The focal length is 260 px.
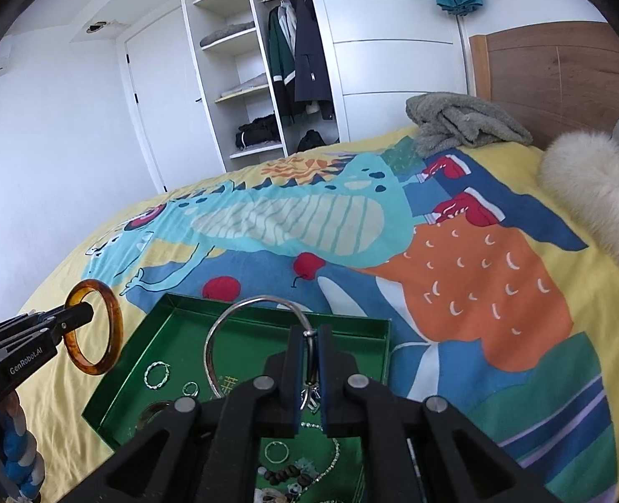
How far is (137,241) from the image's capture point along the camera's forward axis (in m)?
0.584

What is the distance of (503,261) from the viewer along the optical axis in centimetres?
22.2

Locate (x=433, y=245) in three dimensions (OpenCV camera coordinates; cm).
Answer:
(17.2, -1.0, 32.4)

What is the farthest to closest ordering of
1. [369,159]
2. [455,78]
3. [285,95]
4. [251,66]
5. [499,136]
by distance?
[251,66]
[285,95]
[455,78]
[369,159]
[499,136]

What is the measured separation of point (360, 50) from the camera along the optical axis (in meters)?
0.966

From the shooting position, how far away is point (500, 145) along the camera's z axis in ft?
1.357

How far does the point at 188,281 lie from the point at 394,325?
0.317 meters

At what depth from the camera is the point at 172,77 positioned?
156.9 centimetres

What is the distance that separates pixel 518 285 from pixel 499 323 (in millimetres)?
48

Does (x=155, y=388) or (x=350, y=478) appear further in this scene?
(x=155, y=388)

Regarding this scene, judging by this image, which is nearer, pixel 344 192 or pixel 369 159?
pixel 344 192

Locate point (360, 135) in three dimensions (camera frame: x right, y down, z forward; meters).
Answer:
(0.268, -0.622, 1.241)

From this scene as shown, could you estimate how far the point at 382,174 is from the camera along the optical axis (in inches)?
23.86

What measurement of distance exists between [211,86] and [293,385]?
5.445 ft

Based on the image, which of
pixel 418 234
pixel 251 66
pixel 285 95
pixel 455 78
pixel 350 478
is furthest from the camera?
pixel 251 66

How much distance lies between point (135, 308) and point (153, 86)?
231.2cm

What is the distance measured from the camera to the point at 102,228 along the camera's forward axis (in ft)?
2.887

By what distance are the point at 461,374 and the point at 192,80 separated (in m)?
2.343

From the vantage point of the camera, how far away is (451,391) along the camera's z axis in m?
0.160

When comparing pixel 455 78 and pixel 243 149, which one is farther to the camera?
pixel 243 149

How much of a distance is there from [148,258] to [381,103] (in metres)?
1.238

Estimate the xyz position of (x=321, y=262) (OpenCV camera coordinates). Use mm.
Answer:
(16, 14, 330)

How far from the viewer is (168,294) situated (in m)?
0.316
